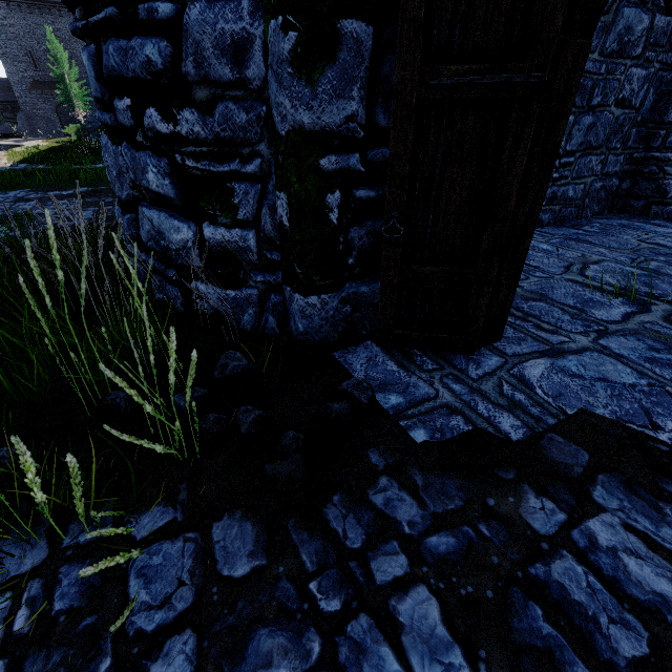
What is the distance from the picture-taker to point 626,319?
332 centimetres

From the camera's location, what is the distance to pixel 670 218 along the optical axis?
21.8 ft

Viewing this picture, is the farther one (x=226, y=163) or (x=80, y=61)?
(x=80, y=61)

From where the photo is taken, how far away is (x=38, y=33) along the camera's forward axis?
41906mm

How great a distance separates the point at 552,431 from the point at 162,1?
3.82m

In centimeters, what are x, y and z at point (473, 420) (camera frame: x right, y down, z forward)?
(90, 55, 220)

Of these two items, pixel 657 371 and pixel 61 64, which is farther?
pixel 61 64

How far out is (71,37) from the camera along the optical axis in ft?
142

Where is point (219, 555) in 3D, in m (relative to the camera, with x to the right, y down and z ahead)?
(-0.52, 0.99, 1.52)

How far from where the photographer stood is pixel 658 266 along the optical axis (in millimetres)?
4562

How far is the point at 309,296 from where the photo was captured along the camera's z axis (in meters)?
2.54

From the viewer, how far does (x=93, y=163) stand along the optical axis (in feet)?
52.5

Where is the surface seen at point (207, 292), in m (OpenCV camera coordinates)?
(-1.17, -0.40, 3.06)

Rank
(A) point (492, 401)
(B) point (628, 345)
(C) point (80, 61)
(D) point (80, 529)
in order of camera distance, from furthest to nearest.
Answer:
(C) point (80, 61) > (B) point (628, 345) > (A) point (492, 401) > (D) point (80, 529)

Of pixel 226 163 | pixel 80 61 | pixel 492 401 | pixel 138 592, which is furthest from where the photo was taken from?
pixel 80 61

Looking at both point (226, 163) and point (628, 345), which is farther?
point (628, 345)

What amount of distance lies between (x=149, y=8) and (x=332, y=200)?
5.99 feet

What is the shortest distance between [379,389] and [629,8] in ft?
22.5

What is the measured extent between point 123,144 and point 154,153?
53cm

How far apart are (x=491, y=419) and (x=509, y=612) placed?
1.09 meters

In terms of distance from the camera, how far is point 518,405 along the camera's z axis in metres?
2.31

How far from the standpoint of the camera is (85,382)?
93.5 inches

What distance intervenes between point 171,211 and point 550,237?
5.82m
